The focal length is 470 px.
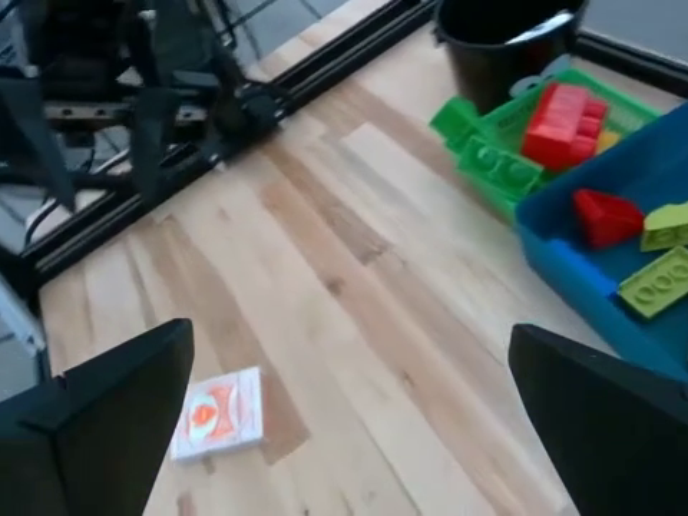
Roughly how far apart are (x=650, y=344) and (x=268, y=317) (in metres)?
0.33

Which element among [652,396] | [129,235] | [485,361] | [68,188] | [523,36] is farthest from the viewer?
[129,235]

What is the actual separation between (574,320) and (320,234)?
26.5cm

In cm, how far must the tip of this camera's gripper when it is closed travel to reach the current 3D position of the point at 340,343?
34.1

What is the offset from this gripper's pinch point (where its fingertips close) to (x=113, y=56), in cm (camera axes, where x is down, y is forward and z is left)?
(-14.7, 17.6, 14.9)

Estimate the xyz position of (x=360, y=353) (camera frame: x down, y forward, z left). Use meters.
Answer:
(0.088, 0.434, -0.014)

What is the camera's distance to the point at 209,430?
0.41m

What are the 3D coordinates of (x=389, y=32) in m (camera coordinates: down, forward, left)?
(-0.331, 0.687, -0.065)

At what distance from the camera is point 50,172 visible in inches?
9.52

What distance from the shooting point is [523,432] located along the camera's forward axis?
362 mm

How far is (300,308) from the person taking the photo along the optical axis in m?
0.48

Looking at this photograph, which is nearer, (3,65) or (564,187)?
(3,65)

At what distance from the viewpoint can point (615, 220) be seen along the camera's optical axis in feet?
1.31

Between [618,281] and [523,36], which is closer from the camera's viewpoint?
[618,281]

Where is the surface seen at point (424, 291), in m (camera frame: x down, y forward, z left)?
(0.032, 0.451, -0.076)

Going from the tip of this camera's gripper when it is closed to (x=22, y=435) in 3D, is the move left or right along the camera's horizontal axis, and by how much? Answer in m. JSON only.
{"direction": "left", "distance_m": 0.041}

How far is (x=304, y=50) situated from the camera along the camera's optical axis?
75.3 centimetres

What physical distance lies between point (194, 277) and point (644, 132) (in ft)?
1.54

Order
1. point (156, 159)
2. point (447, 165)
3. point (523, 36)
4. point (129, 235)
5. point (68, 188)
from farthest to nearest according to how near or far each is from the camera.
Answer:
point (129, 235) → point (447, 165) → point (523, 36) → point (156, 159) → point (68, 188)

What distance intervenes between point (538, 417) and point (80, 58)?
12.24 inches

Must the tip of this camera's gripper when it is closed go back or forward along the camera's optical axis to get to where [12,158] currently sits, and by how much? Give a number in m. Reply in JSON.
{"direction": "forward", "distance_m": 0.150}

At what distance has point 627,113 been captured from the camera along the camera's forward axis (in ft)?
1.46

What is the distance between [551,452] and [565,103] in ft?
1.38

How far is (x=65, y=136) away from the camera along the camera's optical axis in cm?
29.8

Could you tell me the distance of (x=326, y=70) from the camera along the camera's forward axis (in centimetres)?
67.8

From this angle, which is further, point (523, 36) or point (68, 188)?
point (523, 36)
